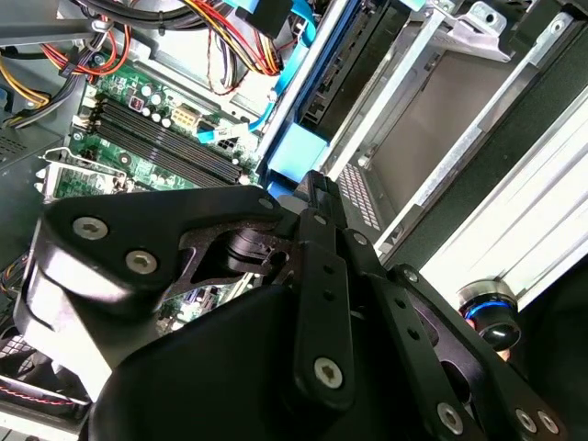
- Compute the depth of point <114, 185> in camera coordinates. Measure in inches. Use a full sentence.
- Looking through the camera, point <114, 185> is about 13.4 in away.
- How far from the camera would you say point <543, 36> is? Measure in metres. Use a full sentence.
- Seen from the camera, point <543, 36> lies at a depth of 0.145 m.
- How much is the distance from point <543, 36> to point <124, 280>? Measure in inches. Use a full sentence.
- In the real scene, point <543, 36> and point <124, 280> are separated by 6.9 in, point to point.
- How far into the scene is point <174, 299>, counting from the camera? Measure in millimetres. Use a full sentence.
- The distance between the lens and point <174, 299> is 414 mm.
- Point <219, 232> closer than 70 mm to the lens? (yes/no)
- No.
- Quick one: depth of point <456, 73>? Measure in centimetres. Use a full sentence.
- Seen from the camera, point <456, 73> lies at a depth of 24.6 cm.
